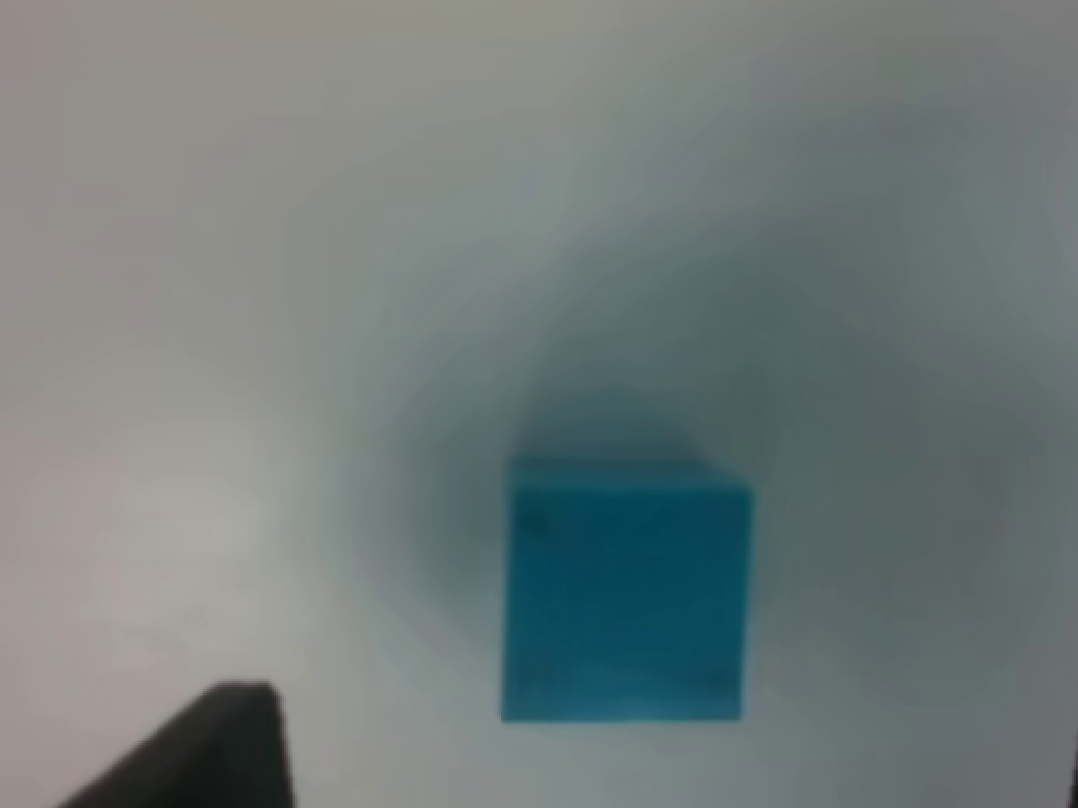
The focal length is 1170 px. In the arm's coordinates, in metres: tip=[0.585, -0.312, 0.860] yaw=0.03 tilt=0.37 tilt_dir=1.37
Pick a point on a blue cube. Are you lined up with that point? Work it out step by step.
Blue cube: pixel (628, 552)
Where the gripper would land: (613, 610)
Error right in the picture ≈ 0.003 m
Error up in the picture ≈ 0.009 m
Picture right, in the arm's axes = (cos(yaw), sin(yaw)) = (cos(0.03), sin(0.03)) = (1.000, 0.030)
Picture up, in the arm's axes = (-sin(yaw), cos(yaw)) = (-0.030, 1.000)
Move = error right · picture right + error up · picture up = 0.003 · (1.000, 0.030) + 0.009 · (-0.030, 1.000) = (0.003, 0.009) m
Target = tip + move = (0.585, -0.312) + (0.003, 0.009) = (0.588, -0.303) m
Distance to move = √(0.003² + 0.009²) = 0.009 m
Lined up (within 0.02 m)? 0.009 < 0.02, so yes
